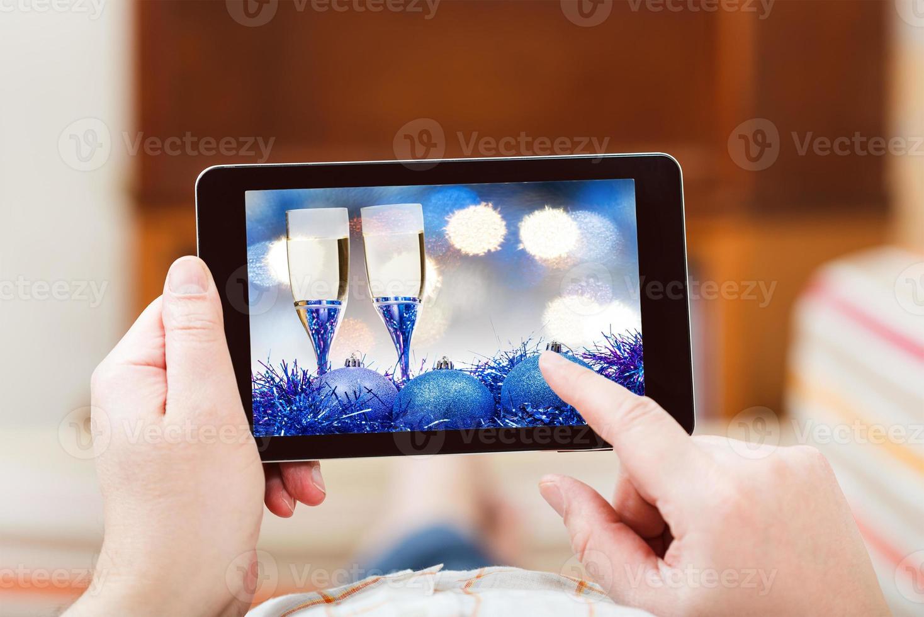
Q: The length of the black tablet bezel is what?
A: 7.6 inches
